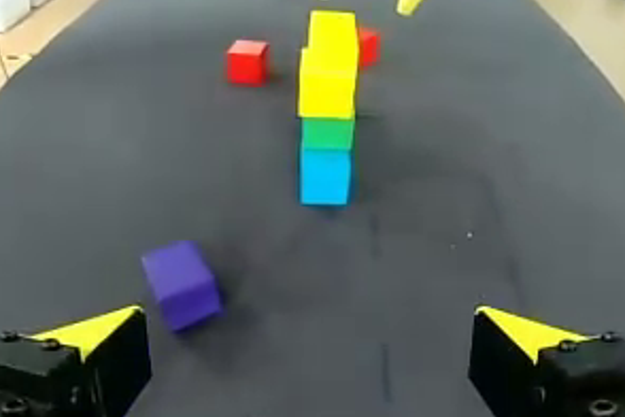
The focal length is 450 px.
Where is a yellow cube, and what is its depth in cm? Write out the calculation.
Location: (324, 77)
Endpoints: (325, 119), (329, 53)
Size in the image = sqrt((329 - 325)^2 + (119 - 53)^2) = 66 px
Actual size: about 3.7 cm
Distance = focal length * actual size / size in the image = 450 * 3.7 / 66 = 25.2 cm
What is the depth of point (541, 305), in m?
0.224
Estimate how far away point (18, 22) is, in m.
2.439
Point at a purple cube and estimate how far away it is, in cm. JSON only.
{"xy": [181, 284], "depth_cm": 19.5}
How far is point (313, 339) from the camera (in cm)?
20.8
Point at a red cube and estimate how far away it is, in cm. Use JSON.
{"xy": [249, 54], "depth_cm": 38.0}
